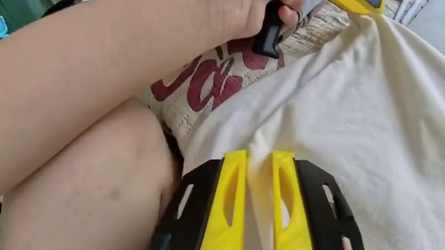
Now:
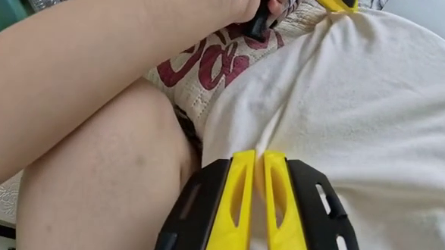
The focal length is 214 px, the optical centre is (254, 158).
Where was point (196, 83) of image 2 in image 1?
[184, 102]
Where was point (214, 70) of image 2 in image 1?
[204, 89]
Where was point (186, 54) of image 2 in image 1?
[179, 69]
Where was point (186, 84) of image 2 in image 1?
[174, 101]
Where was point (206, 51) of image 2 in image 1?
[200, 66]
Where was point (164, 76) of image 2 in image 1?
[156, 92]
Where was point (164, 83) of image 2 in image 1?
[155, 98]
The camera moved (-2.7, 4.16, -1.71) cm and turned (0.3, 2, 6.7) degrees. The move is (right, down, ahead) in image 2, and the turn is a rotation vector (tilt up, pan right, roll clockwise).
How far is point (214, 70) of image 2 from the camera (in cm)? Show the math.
Same point in image 1: (204, 89)
Lens distortion: too large to triangulate
Depth by eye: about 24.4 cm
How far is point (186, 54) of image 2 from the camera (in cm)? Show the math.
Same point in image 1: (179, 69)
Lens distortion: too large to triangulate
Depth by eye: about 27.2 cm
